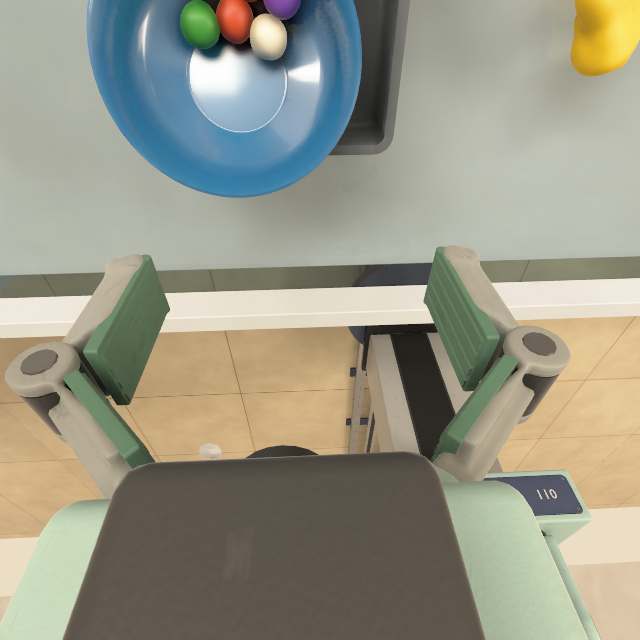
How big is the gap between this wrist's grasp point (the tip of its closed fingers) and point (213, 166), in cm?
21.3

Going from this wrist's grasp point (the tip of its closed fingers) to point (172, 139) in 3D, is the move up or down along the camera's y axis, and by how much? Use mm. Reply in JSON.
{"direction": "up", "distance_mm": 126}

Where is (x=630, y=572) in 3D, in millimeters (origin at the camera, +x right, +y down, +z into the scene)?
(3780, 3074, 4554)

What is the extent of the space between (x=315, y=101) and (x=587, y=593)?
6.189m

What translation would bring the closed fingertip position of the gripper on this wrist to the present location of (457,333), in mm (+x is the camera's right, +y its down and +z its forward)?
(51, 19, -20)

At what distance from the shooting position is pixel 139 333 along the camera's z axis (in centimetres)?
11.6

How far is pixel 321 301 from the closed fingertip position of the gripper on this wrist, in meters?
0.337

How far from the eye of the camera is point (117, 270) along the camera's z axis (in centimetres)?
11.6

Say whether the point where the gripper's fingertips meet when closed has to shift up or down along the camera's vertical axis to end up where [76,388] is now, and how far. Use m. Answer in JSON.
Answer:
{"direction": "down", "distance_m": 0.031}

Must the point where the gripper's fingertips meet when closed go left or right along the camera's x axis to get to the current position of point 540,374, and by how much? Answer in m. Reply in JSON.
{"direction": "right", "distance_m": 0.062}

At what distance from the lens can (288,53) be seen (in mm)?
292

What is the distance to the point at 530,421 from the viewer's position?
2221mm

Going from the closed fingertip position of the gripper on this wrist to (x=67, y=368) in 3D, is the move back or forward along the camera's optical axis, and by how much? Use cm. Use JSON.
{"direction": "back", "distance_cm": 4.7}

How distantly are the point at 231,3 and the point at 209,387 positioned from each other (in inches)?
69.29

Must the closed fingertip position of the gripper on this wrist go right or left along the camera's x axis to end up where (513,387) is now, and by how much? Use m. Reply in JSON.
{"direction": "right", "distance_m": 0.052}

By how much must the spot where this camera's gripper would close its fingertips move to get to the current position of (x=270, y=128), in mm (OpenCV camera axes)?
(-32, -142, 172)

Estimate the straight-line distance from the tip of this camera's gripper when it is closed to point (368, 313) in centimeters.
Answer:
33.1

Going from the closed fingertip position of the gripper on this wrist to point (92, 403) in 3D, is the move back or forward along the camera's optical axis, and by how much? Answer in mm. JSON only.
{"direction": "back", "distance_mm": 53}

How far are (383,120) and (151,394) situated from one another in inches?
74.16

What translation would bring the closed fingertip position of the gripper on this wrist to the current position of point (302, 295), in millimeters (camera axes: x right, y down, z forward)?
(-14, -16, 345)
